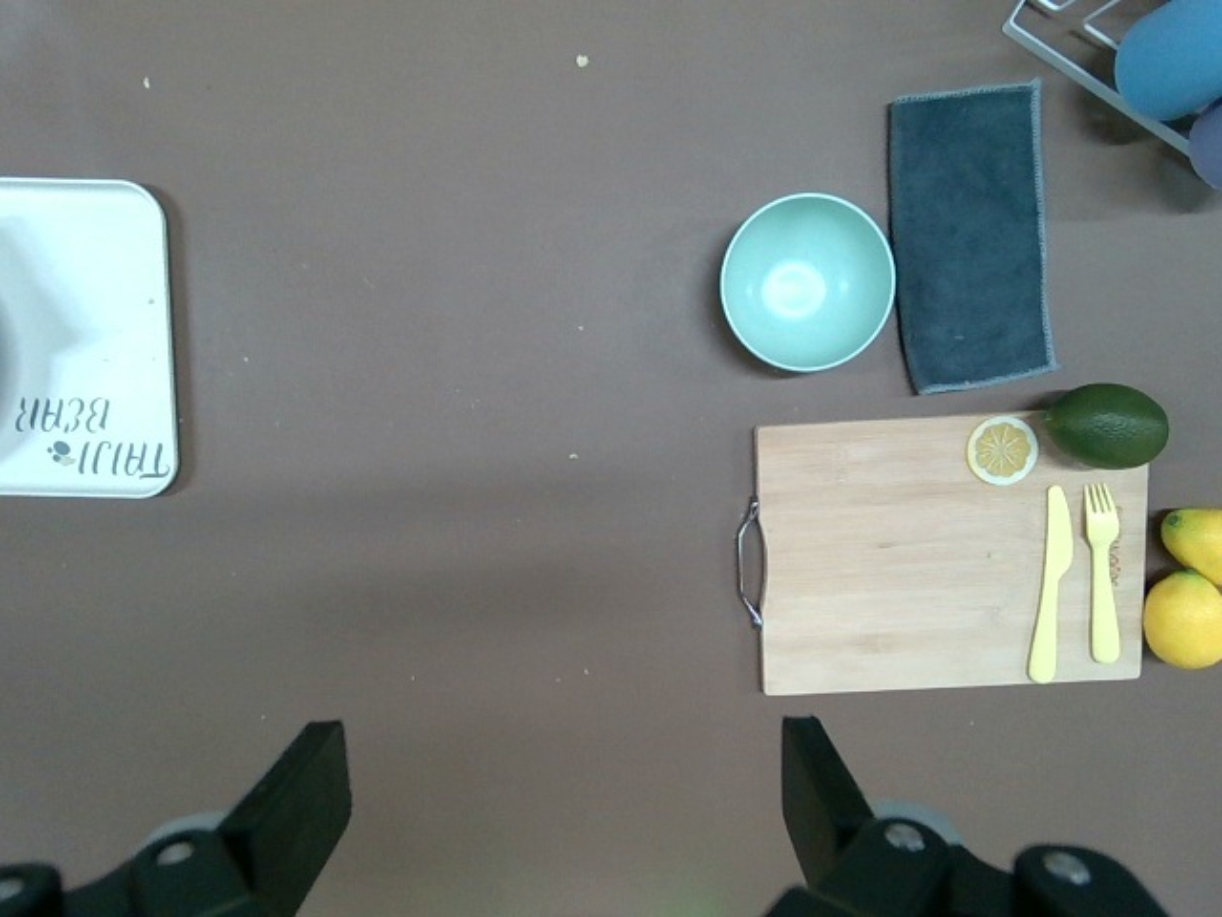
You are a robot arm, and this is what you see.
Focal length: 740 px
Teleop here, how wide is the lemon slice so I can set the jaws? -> Roughly 0.059 m
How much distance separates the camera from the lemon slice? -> Roughly 0.615 m
